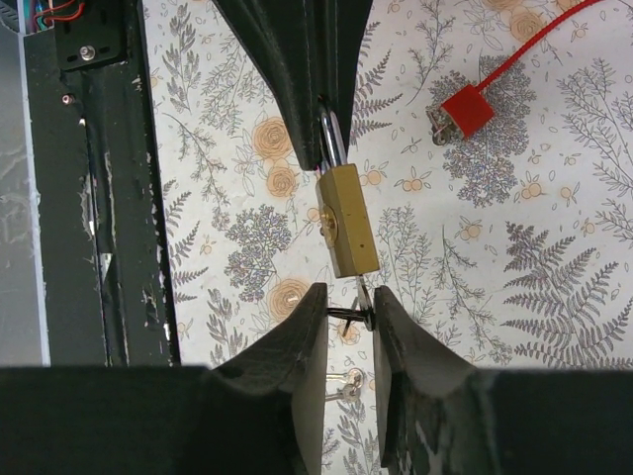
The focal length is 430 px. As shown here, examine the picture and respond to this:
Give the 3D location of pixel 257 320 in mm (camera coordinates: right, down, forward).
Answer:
(-50, 72, 377)

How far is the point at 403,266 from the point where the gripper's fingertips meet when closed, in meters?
0.213

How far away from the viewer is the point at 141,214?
413 millimetres

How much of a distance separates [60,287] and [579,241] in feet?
1.510

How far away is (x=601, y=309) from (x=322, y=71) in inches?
12.18

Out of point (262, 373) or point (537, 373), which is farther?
point (262, 373)

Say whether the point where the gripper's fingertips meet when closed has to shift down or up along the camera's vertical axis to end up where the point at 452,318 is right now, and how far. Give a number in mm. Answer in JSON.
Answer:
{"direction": "down", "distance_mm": 46}

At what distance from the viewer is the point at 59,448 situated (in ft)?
0.104

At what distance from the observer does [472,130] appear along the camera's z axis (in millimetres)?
338

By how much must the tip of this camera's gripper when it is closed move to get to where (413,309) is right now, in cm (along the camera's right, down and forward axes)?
(6.8, 3.9, 19.8)

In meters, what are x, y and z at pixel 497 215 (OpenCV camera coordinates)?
(0.148, -0.018, 0.340)

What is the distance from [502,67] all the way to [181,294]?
13.47 inches

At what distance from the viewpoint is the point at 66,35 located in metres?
0.445

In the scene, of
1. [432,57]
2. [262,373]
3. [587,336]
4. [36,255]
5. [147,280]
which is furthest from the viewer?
[36,255]

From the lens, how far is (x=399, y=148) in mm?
365

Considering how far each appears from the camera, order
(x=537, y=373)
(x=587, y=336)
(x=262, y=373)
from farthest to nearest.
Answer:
(x=587, y=336)
(x=262, y=373)
(x=537, y=373)

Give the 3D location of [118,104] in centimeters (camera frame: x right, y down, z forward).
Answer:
(-19.1, -12.9, 43.1)

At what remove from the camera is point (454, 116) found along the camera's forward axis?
0.338m

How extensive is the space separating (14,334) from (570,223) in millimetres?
509

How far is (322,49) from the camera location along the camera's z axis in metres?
0.119

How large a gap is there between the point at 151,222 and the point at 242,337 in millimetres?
138

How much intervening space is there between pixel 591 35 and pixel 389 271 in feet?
0.856

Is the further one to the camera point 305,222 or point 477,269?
point 305,222

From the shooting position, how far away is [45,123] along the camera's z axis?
0.444 metres

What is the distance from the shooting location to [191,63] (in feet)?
1.376

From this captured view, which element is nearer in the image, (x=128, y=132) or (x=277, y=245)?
(x=277, y=245)

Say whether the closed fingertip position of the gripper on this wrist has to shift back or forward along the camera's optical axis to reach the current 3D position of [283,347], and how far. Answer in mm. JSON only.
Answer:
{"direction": "back", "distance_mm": 59}
